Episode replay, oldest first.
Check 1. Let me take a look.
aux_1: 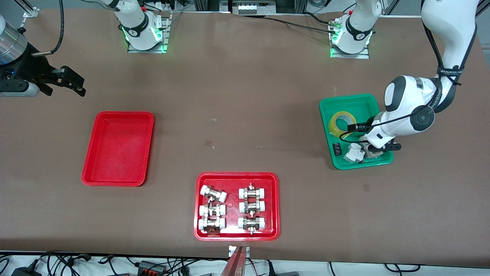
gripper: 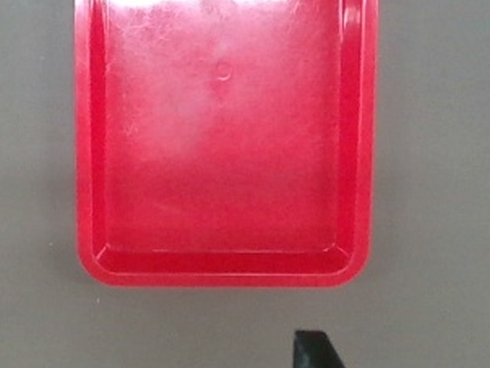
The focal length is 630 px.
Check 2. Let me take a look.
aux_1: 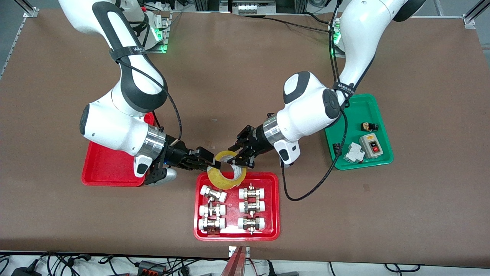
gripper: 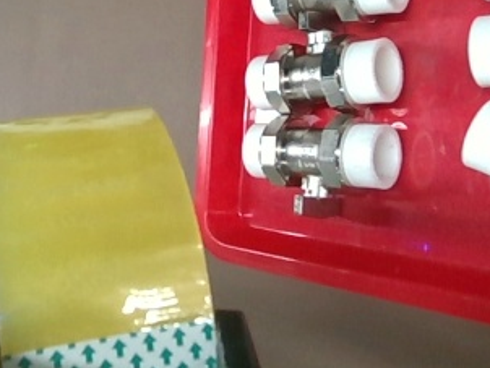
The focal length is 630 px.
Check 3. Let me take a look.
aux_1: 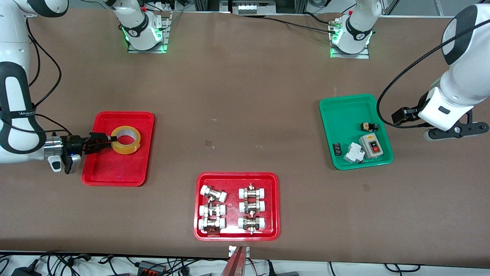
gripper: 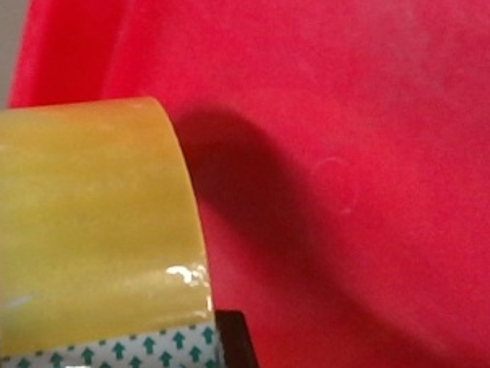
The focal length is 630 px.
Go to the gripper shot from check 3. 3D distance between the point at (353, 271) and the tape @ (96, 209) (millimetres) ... 83
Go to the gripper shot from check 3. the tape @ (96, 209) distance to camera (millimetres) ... 139
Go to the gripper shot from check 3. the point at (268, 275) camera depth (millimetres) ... 210
